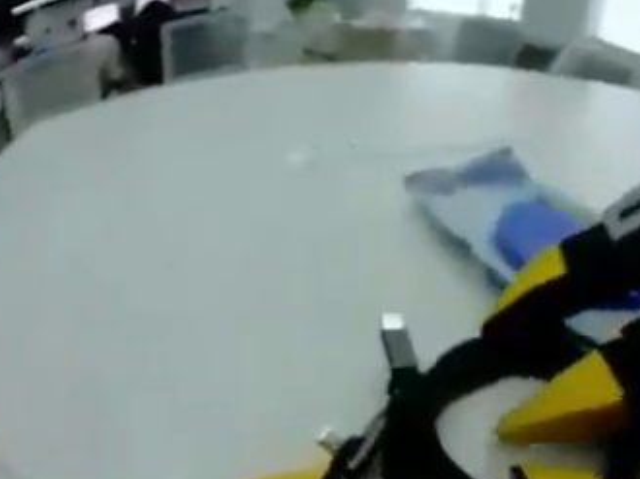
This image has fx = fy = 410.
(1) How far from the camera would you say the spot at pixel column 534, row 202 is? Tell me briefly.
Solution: It's 25.5 centimetres away.
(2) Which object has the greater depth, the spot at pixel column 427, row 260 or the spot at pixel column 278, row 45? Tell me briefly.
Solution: I'd go with the spot at pixel column 278, row 45.
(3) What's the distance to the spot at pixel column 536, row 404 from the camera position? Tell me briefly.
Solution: The spot at pixel column 536, row 404 sits about 10.7 centimetres away.
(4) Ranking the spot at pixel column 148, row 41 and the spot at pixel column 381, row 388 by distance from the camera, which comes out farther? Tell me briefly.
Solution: It would be the spot at pixel column 148, row 41.
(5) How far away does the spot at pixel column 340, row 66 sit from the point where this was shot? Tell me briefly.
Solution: I'd estimate 84.5 centimetres.
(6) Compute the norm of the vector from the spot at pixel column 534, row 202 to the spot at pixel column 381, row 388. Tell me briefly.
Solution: Just about 18.3 centimetres.
